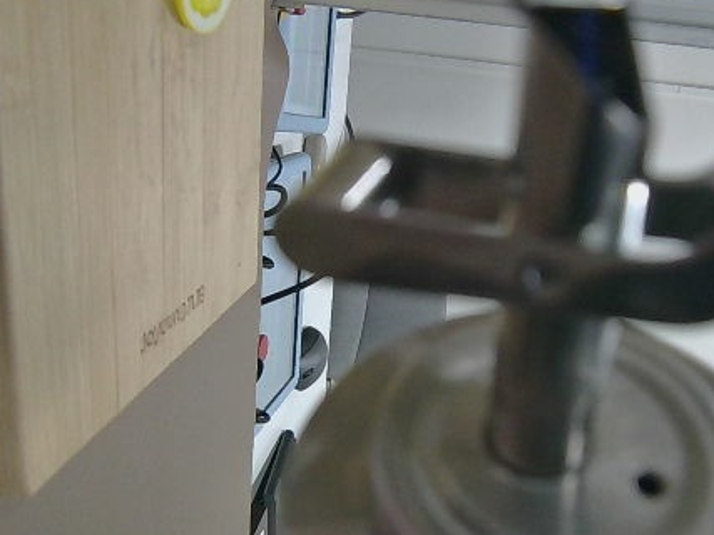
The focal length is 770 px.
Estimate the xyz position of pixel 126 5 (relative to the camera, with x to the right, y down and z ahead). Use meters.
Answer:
(-0.086, -0.098, 0.300)

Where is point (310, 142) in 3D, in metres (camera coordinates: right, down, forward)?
(-0.059, -0.158, 0.992)

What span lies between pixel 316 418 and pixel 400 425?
28mm

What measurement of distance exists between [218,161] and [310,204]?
281 millimetres

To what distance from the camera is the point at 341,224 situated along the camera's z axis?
13.8cm

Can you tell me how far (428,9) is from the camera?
0.469 metres

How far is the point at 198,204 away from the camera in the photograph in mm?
394

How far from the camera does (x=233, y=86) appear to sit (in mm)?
416

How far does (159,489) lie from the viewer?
1.435 ft

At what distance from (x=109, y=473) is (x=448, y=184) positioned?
0.934 feet

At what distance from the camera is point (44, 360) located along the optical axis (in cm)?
28.1

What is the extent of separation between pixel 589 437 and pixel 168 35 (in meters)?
0.260

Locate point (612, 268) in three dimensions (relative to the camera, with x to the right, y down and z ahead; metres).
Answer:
(0.040, 0.000, 0.119)

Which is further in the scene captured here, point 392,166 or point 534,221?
point 392,166

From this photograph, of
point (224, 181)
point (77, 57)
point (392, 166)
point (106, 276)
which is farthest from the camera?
point (224, 181)

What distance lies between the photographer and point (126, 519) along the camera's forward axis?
400 millimetres

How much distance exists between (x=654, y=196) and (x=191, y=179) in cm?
28.1

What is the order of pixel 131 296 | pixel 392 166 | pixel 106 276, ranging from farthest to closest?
pixel 131 296 > pixel 106 276 > pixel 392 166

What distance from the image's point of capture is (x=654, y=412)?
0.509ft

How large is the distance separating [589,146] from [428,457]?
2.79 inches

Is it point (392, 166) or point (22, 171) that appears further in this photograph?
point (22, 171)

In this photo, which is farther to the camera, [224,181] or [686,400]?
[224,181]

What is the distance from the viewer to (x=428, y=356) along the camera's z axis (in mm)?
172
